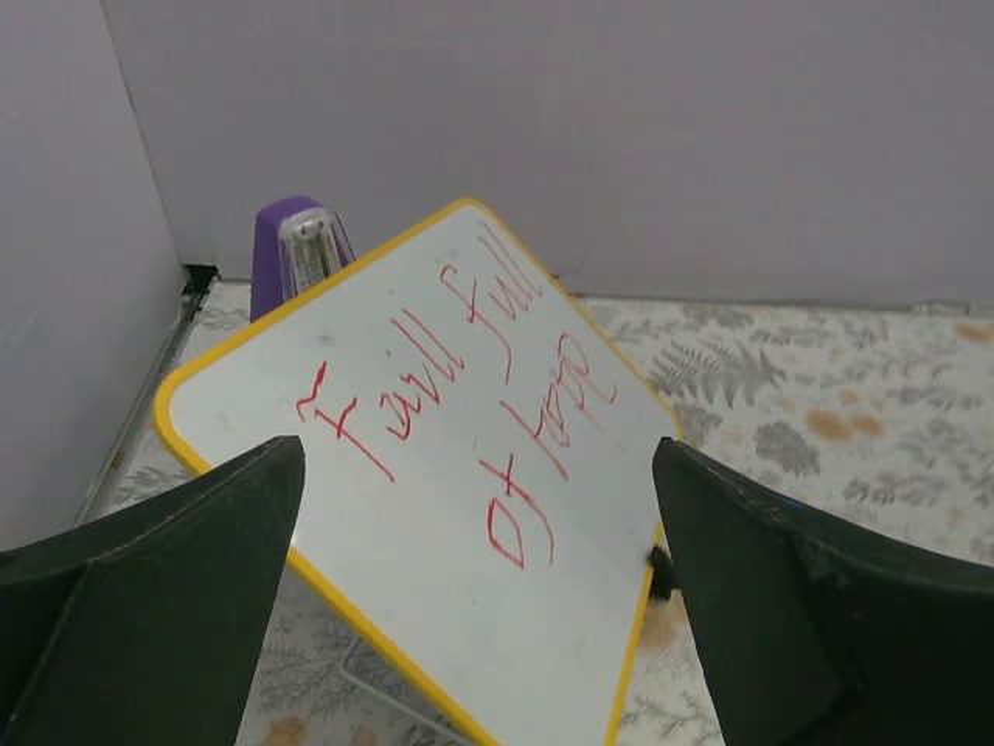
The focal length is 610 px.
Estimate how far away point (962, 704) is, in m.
0.059
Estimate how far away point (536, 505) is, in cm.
36.6
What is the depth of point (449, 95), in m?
0.555
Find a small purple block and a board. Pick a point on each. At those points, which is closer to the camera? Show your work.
Small purple block: pixel (295, 246), depth ~ 36.7 cm
Board: pixel (420, 560), depth ~ 29.1 cm
Comparison: 29.1 < 36.7
Closer to the camera: board
